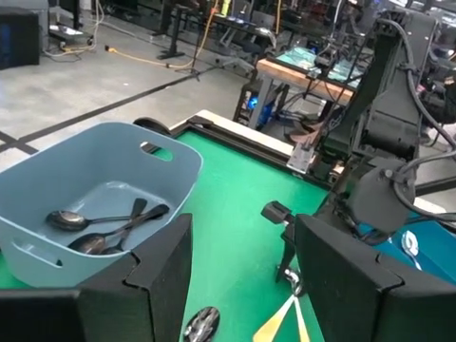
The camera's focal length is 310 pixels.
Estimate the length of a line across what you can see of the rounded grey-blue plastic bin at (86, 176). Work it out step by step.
Actual size ≈ 28.8 cm
Edge pixels: (0, 248), (191, 148)
Size in the image = √((191 − 0)² + (248 − 148)²) = 216 px
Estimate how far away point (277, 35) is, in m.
4.165
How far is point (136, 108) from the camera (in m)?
2.796
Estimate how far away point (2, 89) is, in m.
2.437
